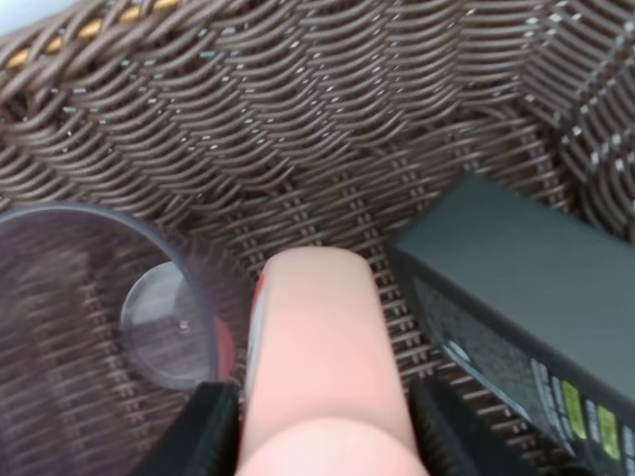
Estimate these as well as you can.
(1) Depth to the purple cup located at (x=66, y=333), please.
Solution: 0.233 m
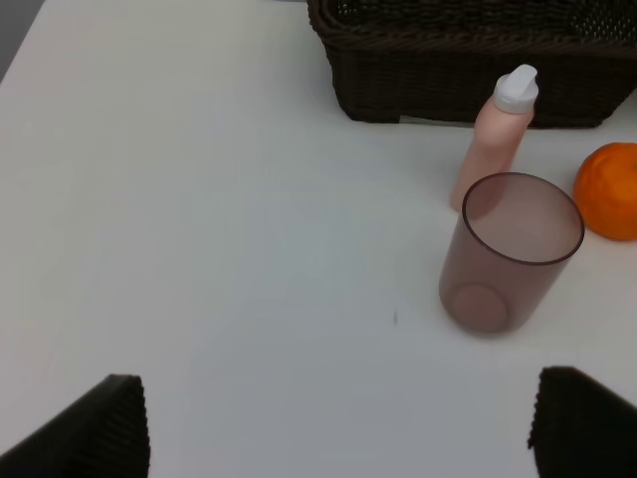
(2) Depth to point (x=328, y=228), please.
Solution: 0.459 m
